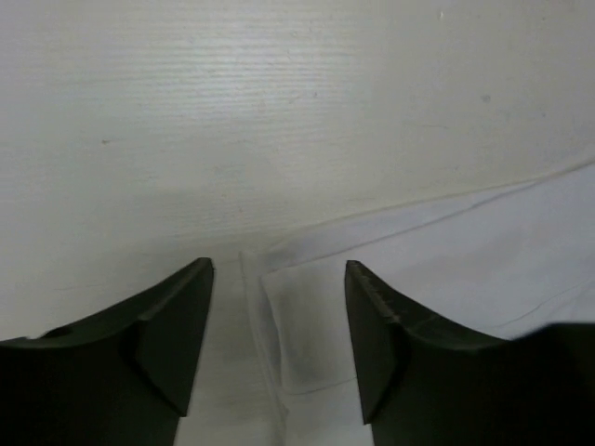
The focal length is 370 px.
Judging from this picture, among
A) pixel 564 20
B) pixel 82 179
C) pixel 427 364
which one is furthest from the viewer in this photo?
pixel 564 20

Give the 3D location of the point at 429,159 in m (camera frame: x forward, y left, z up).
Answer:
(0.208, -0.080, 0.038)

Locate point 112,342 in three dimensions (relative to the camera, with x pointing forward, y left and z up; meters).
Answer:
(0.068, 0.034, -0.022)

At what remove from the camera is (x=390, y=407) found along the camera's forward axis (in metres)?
0.079

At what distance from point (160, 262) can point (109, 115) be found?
0.253ft

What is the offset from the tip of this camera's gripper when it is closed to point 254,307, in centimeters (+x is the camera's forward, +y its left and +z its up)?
(5.6, 1.5, -2.9)

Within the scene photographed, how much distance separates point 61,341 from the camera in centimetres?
6.6

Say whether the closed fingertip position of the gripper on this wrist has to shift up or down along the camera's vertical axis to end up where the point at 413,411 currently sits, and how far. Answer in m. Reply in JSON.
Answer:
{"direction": "down", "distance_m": 0.017}

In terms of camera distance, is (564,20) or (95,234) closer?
(95,234)

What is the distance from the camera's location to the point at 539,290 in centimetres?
23.6

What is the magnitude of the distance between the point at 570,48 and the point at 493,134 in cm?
6.7

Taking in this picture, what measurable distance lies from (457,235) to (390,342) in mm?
164

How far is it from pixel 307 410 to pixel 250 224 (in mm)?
121

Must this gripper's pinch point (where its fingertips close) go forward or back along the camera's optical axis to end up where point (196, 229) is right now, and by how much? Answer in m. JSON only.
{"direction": "forward", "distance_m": 0.043}

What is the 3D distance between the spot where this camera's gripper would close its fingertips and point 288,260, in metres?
0.055

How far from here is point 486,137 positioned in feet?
0.695

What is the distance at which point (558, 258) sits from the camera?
0.234 meters

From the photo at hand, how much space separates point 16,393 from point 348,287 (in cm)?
10.4

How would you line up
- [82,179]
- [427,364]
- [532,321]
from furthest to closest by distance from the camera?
[532,321]
[82,179]
[427,364]

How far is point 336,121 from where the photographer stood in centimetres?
19.5

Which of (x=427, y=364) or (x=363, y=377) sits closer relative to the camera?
(x=427, y=364)

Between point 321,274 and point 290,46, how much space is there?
0.402 feet

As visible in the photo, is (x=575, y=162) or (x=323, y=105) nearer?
(x=323, y=105)

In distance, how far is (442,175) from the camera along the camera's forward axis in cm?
21.1

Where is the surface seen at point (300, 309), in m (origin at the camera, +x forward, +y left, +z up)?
(0.210, -0.006, -0.048)

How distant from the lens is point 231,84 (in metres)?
0.183

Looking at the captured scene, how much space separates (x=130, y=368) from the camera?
75mm
